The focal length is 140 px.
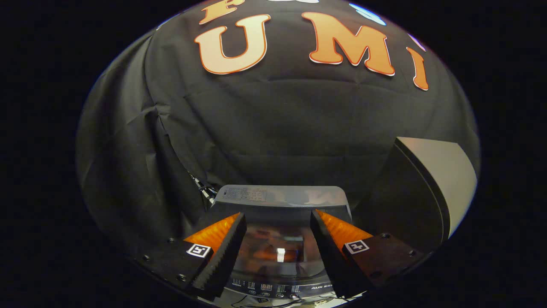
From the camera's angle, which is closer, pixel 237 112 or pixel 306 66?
pixel 306 66

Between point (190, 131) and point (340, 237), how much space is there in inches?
19.22

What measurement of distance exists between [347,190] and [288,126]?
0.351 metres

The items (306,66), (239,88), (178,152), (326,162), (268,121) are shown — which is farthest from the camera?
(178,152)

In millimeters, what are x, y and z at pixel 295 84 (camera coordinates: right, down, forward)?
(39, -184, 267)

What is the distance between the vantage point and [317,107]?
0.978ft

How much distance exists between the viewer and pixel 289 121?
0.332 m

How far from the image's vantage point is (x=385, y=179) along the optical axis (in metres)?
0.370

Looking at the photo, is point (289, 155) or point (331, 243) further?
point (289, 155)

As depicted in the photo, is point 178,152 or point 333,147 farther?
point 178,152

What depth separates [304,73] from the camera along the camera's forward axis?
245mm

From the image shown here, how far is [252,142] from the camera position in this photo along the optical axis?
386mm

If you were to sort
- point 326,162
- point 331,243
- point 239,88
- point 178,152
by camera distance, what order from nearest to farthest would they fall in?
point 331,243
point 239,88
point 326,162
point 178,152

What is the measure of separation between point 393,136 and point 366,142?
113 millimetres

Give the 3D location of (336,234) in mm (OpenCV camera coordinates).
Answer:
(47, 71, 85)

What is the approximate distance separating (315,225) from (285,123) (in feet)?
0.916

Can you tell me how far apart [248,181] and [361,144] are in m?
0.399

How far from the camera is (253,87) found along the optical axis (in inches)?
11.07

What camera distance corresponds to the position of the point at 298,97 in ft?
0.940

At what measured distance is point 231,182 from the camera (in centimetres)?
50.0

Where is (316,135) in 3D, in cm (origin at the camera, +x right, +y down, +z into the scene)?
(10.2, -6.2, 34.8)

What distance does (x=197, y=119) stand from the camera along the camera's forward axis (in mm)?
355

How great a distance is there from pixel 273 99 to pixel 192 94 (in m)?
0.240
